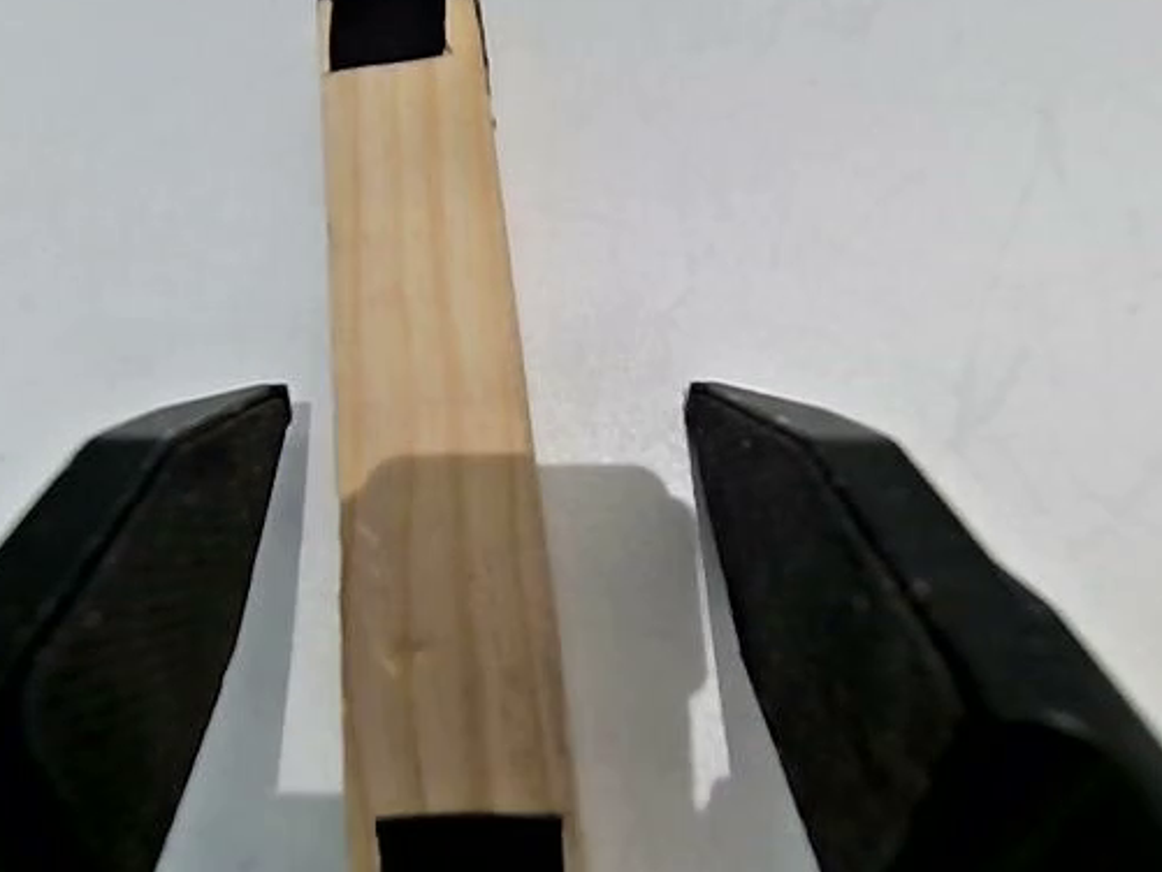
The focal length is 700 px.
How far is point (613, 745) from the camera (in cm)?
9.8
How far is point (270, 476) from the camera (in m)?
0.10
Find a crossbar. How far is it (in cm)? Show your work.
Position in the image: (416, 228)
Endpoints: (338, 438), (527, 417)
Size in pixels = sqrt((527 - 338)^2 + (438 - 417)^2) = 190 px
Physical size ≈ 2.6 cm
Depth = focal length * physical size / size in pixels = 700 * 2.6 / 190 = 9.6 cm
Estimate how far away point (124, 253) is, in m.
0.13
